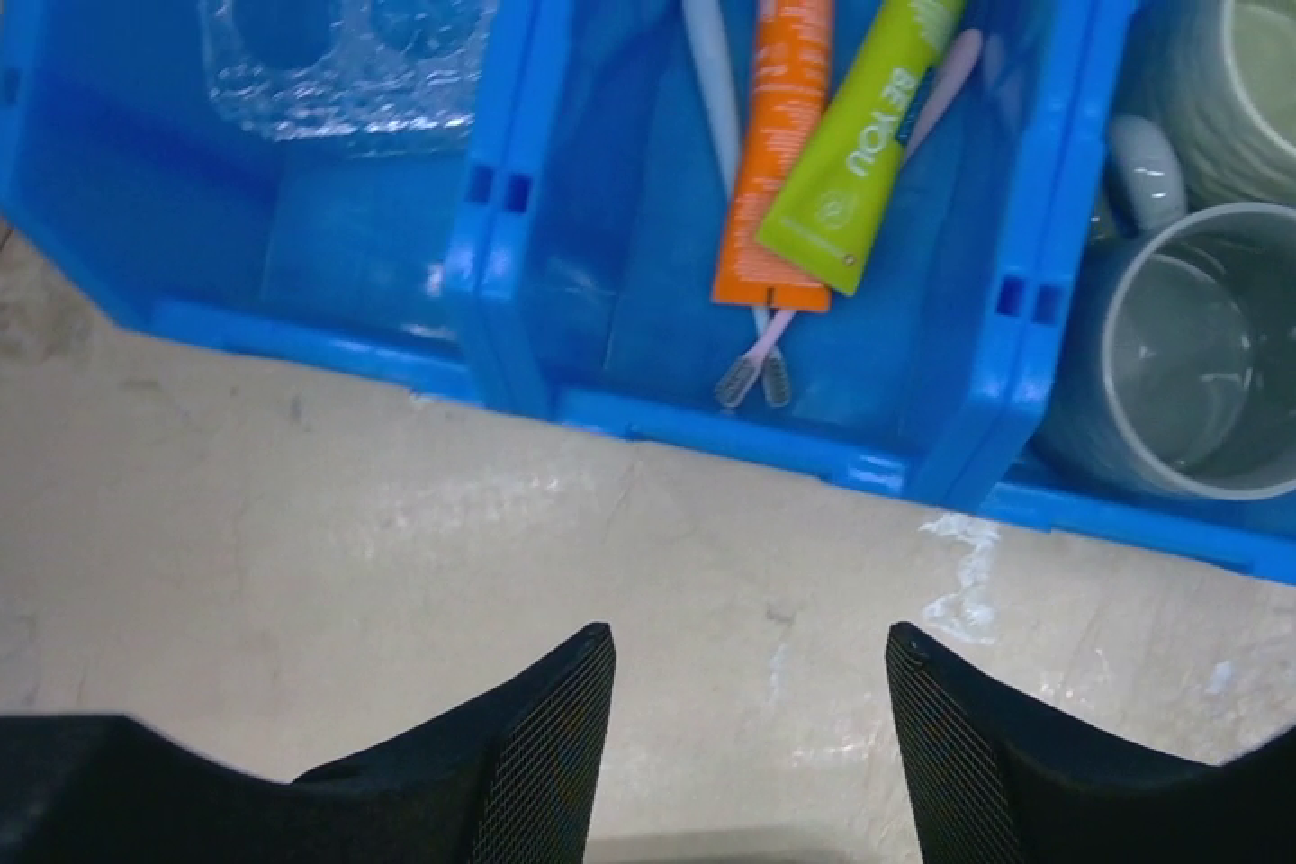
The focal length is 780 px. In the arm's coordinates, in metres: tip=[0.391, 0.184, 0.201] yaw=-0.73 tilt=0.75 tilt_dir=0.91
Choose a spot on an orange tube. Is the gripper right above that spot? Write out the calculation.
Orange tube: at (762, 279)
Where the gripper would land: (780, 533)
Error right in the image ≈ -0.006 m
Error up in the image ≈ 0.103 m
Image right, in the arm's axes = (cos(yaw), sin(yaw)) = (cos(-0.73), sin(-0.73)) = (0.745, -0.667)
Image up, in the arm's axes = (-sin(yaw), cos(yaw)) = (0.667, 0.745)
Move = error right · image right + error up · image up = -0.006 · (0.745, -0.667) + 0.103 · (0.667, 0.745) = (0.064, 0.081) m
Goal = tip + move = (0.391, 0.184) + (0.064, 0.081) = (0.455, 0.265) m
Distance to move = √(0.064² + 0.081²) = 0.103 m
Lined up (within 0.02 m)? 0.103 ≥ 0.02, so no
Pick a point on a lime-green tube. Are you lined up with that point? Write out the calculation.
Lime-green tube: at (819, 225)
Where the gripper would land: (780, 533)
Error right in the image ≈ 0.016 m
Error up in the image ≈ 0.120 m
Image right, in the arm's axes = (cos(yaw), sin(yaw)) = (cos(-0.73), sin(-0.73)) = (0.745, -0.667)
Image up, in the arm's axes = (-sin(yaw), cos(yaw)) = (0.667, 0.745)
Move = error right · image right + error up · image up = 0.016 · (0.745, -0.667) + 0.120 · (0.667, 0.745) = (0.092, 0.079) m
Goal = tip + move = (0.391, 0.184) + (0.092, 0.079) = (0.483, 0.263) m
Distance to move = √(0.092² + 0.079²) = 0.121 m
Lined up (within 0.02 m)? 0.121 ≥ 0.02, so no
